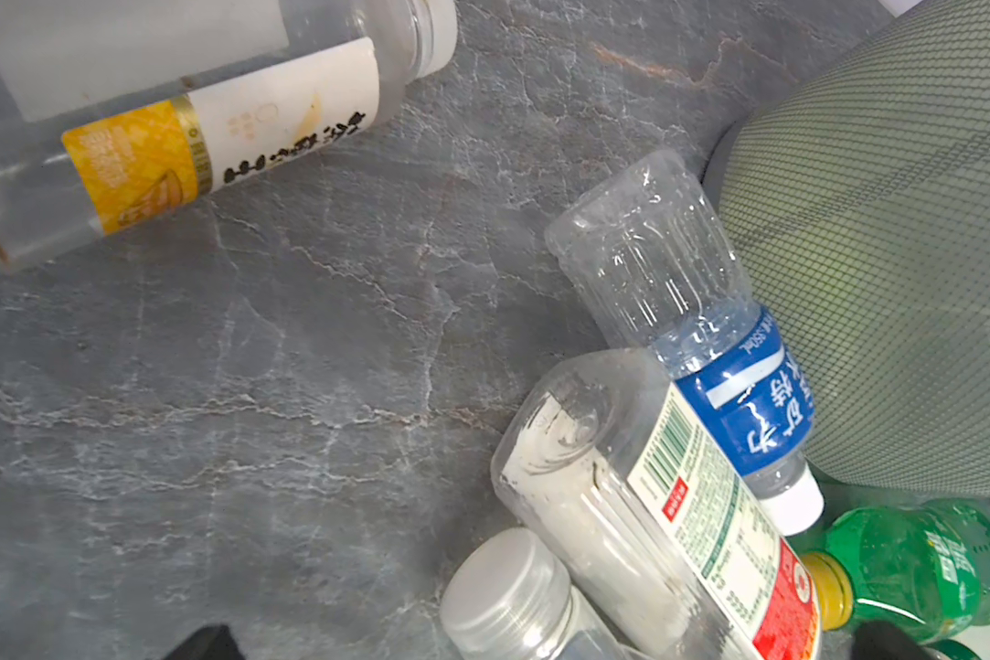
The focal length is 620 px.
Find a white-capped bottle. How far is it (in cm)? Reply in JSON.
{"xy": [79, 98], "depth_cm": 14.2}
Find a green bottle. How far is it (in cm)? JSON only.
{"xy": [927, 566], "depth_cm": 28.8}
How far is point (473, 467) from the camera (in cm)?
23.6
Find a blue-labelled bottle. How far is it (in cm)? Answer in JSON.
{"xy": [641, 246], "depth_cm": 22.9}
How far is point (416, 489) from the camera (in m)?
0.222
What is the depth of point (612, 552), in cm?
19.2
